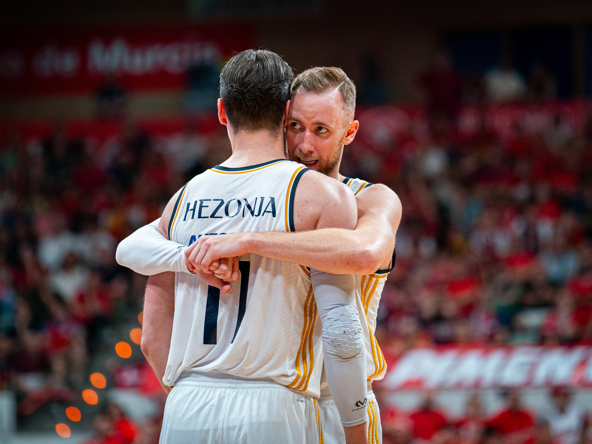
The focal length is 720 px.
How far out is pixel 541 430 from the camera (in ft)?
32.7

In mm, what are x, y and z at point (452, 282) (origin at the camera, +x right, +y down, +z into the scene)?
(2645, 1017, 12159)

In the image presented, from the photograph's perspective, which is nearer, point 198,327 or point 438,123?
point 198,327

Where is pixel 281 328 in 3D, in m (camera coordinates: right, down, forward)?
(-0.06, 0.42, 2.85)

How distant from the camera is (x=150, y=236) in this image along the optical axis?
311 centimetres

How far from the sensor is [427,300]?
11.6 metres

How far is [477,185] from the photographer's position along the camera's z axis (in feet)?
47.4

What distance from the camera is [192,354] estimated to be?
2914 millimetres

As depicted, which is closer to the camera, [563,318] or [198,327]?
[198,327]

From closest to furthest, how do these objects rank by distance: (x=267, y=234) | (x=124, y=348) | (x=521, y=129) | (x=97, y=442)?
(x=267, y=234) → (x=97, y=442) → (x=124, y=348) → (x=521, y=129)

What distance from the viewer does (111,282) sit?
13.5 metres

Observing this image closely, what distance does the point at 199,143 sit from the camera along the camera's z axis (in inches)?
633

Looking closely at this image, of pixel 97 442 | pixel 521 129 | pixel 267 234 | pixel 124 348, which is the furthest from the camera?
pixel 521 129

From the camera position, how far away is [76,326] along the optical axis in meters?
12.7

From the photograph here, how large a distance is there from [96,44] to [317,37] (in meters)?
5.79

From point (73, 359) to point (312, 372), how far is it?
10.3m

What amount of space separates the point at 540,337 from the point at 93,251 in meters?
8.45

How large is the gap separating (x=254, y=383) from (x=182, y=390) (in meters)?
0.32

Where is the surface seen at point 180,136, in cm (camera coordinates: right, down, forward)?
(-266, -197, 1649)

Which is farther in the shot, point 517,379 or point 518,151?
point 518,151

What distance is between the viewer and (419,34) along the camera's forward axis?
18.4 m

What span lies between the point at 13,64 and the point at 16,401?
35.2ft

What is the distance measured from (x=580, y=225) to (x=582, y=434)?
178 inches
